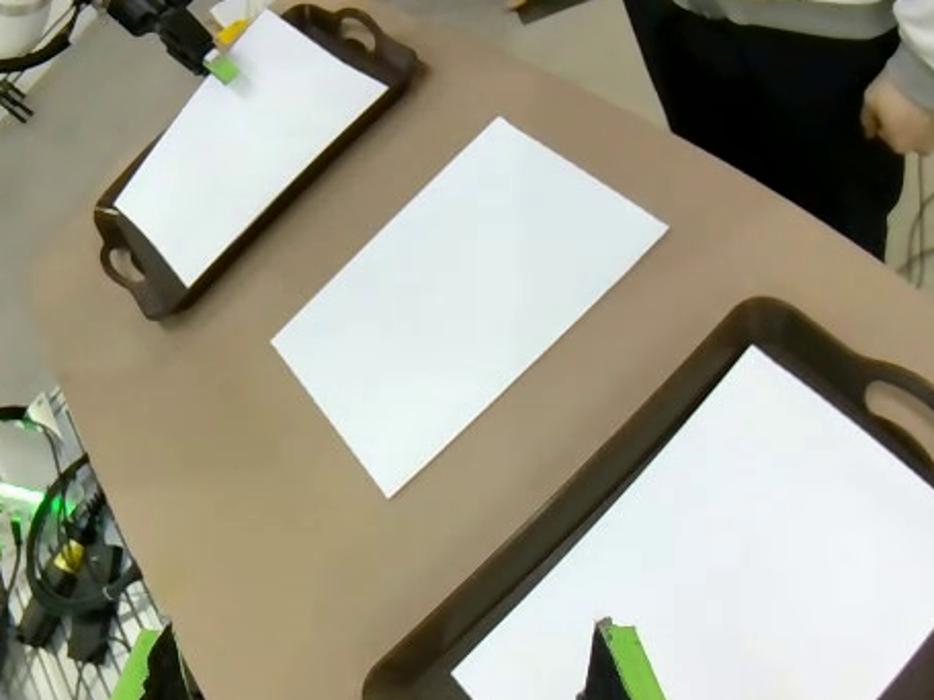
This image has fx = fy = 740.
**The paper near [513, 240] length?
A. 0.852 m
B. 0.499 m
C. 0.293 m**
C.

